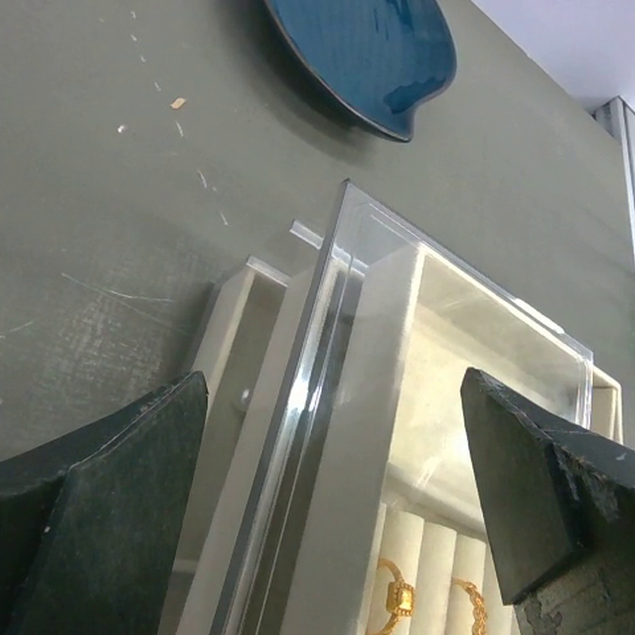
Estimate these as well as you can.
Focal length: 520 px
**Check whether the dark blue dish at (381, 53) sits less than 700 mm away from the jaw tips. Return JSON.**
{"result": true}

